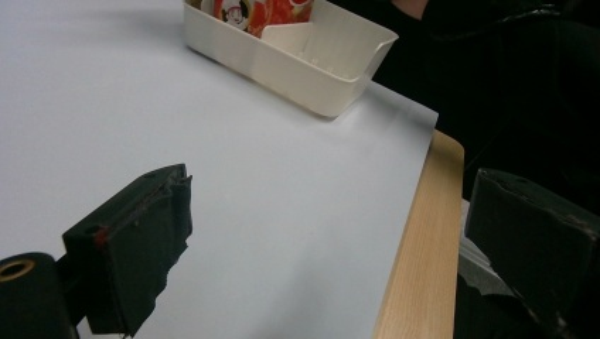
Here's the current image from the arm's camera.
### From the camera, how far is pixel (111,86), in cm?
26 centimeters

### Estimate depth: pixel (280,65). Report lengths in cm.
32 centimeters

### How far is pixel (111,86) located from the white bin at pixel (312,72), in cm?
18 centimeters

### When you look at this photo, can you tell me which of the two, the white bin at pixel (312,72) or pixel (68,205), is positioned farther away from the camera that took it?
The white bin at pixel (312,72)

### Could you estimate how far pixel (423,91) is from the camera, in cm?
51 centimeters

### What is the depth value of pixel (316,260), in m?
0.19 meters

